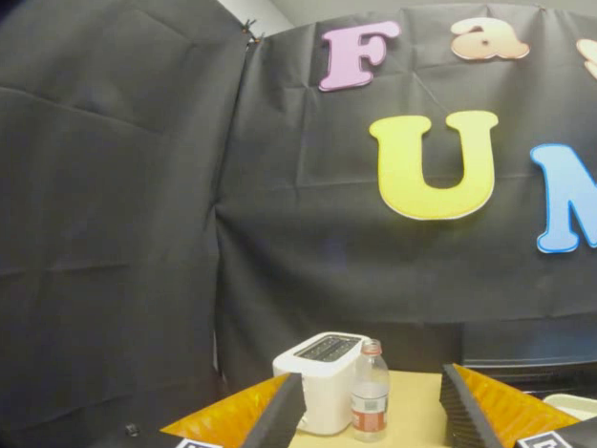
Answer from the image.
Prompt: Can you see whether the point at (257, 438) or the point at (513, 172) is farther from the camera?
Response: The point at (513, 172)

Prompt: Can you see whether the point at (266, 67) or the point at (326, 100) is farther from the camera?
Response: The point at (266, 67)

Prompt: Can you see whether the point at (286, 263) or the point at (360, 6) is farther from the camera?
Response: The point at (360, 6)

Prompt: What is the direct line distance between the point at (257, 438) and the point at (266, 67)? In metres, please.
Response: Roughly 1.331 meters

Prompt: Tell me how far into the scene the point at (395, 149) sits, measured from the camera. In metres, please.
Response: Roughly 0.789 meters

